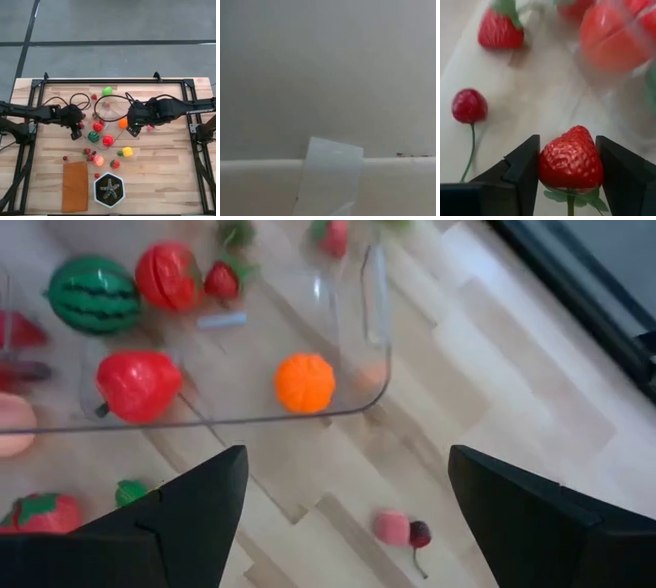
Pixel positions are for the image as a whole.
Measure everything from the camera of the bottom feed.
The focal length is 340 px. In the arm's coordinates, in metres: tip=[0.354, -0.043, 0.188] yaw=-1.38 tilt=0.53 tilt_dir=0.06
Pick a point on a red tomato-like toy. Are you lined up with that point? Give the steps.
Red tomato-like toy: pixel (138, 384)
Spot straight below the gripper: (321, 459)
Offset right in the picture ≈ -0.138 m
Offset up in the picture ≈ 0.054 m
Picture right, in the arm's axes = (cos(yaw), sin(yaw)) = (cos(-1.38), sin(-1.38)) = (0.190, -0.982)
Picture up, in the arm's axes = (-sin(yaw), cos(yaw)) = (0.982, 0.190)
Move = offset right × picture right + offset up × picture up = -0.138 × (0.190, -0.982) + 0.054 × (0.982, 0.190) = (0.027, 0.146) m
New position = tip + move = (0.354, -0.043) + (0.027, 0.146) = (0.381, 0.103) m
Distance to move = √(0.027² + 0.146²) = 0.148 m
Lined up (within 0.02 m)? 0.148 ≥ 0.02, so no
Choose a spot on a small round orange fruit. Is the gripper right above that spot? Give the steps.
Small round orange fruit: pixel (304, 382)
Spot straight below the gripper: (321, 459)
Offset right in the picture ≈ -0.017 m
Offset up in the picture ≈ 0.061 m
Picture right, in the arm's axes = (cos(yaw), sin(yaw)) = (cos(-1.38), sin(-1.38)) = (0.190, -0.982)
Picture up, in the arm's axes = (-sin(yaw), cos(yaw)) = (0.982, 0.190)
Move = offset right × picture right + offset up × picture up = -0.017 × (0.190, -0.982) + 0.061 × (0.982, 0.190) = (0.057, 0.028) m
New position = tip + move = (0.354, -0.043) + (0.057, 0.028) = (0.411, -0.015) m
Distance to move = √(0.057² + 0.028²) = 0.064 m
Lined up (within 0.02 m)? 0.064 ≥ 0.02, so no
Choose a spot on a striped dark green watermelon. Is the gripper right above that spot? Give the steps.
Striped dark green watermelon: pixel (94, 294)
Spot straight below the gripper: (321, 459)
Offset right in the picture ≈ -0.172 m
Offset up in the picture ≈ 0.119 m
Picture right, in the arm's axes = (cos(yaw), sin(yaw)) = (cos(-1.38), sin(-1.38)) = (0.190, -0.982)
Picture up, in the arm's axes = (-sin(yaw), cos(yaw)) = (0.982, 0.190)
Move = offset right × picture right + offset up × picture up = -0.172 × (0.190, -0.982) + 0.119 × (0.982, 0.190) = (0.084, 0.192) m
New position = tip + move = (0.354, -0.043) + (0.084, 0.192) = (0.438, 0.149) m
Distance to move = √(0.084² + 0.192²) = 0.210 m
Lined up (within 0.02 m)? 0.210 ≥ 0.02, so no
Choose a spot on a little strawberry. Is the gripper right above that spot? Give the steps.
Little strawberry: pixel (219, 280)
Spot straight below the gripper: (321, 459)
Offset right in the picture ≈ -0.092 m
Offset up in the picture ≈ 0.152 m
Picture right, in the arm's axes = (cos(yaw), sin(yaw)) = (cos(-1.38), sin(-1.38)) = (0.190, -0.982)
Picture up, in the arm's axes = (-sin(yaw), cos(yaw)) = (0.982, 0.190)
Move = offset right × picture right + offset up × picture up = -0.092 × (0.190, -0.982) + 0.152 × (0.982, 0.190) = (0.132, 0.119) m
New position = tip + move = (0.354, -0.043) + (0.132, 0.119) = (0.486, 0.076) m
Distance to move = √(0.132² + 0.119²) = 0.178 m
Lined up (within 0.02 m)? 0.178 ≥ 0.02, so no
